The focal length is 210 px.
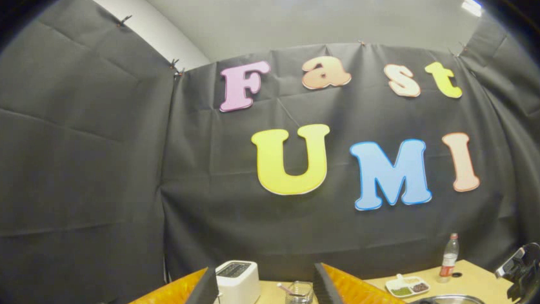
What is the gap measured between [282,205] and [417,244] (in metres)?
0.66

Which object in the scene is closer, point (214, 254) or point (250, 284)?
point (250, 284)

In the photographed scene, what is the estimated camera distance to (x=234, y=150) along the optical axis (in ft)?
3.25

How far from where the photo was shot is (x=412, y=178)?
0.75m

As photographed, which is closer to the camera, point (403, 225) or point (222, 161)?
point (403, 225)

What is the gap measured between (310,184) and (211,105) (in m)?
0.72

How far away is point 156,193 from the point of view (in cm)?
93.4

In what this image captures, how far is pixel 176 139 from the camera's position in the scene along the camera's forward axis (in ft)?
3.54

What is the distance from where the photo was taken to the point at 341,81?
0.98 m

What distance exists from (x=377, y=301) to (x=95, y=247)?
3.028 feet

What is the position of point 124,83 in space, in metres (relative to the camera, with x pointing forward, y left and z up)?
(0.827, 0.742, 0.439)

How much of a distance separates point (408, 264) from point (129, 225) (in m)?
1.28

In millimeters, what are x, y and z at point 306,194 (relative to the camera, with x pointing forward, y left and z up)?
(853, -156, -203)

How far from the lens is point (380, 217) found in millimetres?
733

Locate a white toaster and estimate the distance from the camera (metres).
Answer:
(237, 288), 0.471 metres

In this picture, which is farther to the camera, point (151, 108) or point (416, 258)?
point (151, 108)

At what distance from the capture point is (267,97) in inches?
40.77

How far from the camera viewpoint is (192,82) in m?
1.21
